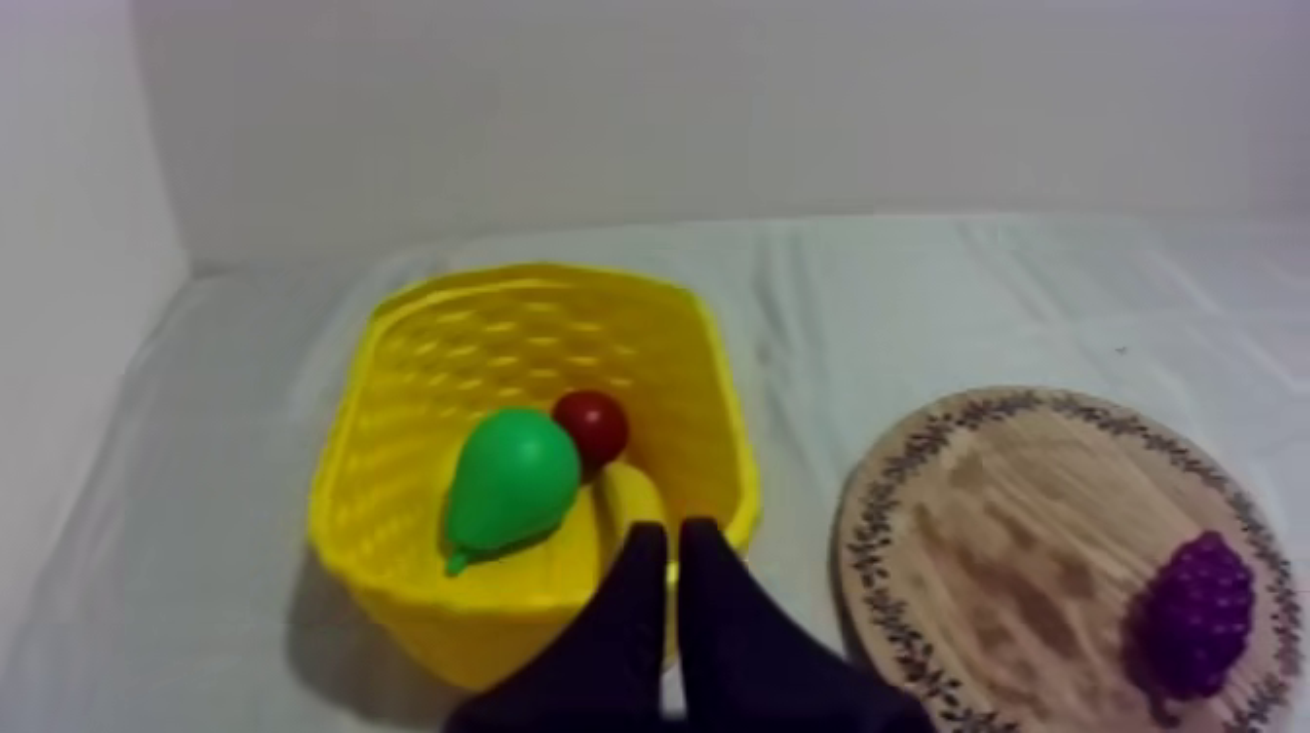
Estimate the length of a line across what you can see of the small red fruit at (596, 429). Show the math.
Physical size ≈ 4.4 cm
Opposite edges: (576, 393), (614, 459)
Size in pixels = √((614 - 576)² + (459 - 393)²) = 76 px
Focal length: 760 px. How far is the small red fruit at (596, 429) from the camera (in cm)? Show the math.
Depth = focal length · physical size / size in pixels = 760 · 4.4 / 76 = 44.0 cm
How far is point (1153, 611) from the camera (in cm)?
32.0
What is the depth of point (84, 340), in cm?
47.2
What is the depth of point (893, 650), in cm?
33.4
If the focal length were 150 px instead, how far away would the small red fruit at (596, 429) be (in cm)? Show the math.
Depth = focal length · physical size / size in pixels = 150 · 4.4 / 76 = 8.7 cm
